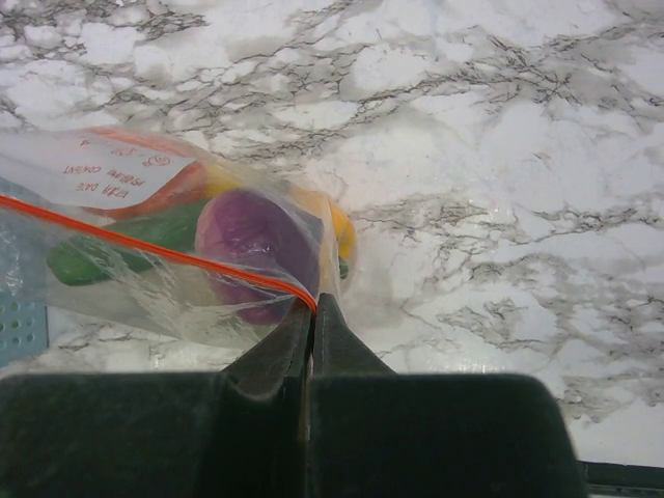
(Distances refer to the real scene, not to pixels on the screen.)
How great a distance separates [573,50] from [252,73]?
283 mm

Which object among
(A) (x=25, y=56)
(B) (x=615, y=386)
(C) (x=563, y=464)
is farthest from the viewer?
(A) (x=25, y=56)

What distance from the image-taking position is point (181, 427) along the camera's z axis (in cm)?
3.3

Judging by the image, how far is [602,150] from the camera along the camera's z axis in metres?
0.34

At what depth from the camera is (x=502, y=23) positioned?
13.92 inches

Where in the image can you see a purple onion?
[254, 249]

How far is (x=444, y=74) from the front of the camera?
1.170 feet

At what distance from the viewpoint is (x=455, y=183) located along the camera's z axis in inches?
13.90

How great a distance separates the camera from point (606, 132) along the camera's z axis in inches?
13.52

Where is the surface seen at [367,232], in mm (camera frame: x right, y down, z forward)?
(29, -16, 358)

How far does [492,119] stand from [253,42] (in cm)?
22.7

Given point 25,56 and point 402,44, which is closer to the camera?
point 402,44

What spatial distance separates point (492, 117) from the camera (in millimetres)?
352

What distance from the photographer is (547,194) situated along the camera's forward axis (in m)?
0.35

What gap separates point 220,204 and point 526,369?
11.45 inches

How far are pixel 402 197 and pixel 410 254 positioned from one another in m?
0.05

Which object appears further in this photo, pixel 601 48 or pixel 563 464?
pixel 601 48

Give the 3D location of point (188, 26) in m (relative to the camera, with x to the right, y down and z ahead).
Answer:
(-0.137, -0.211, 0.378)
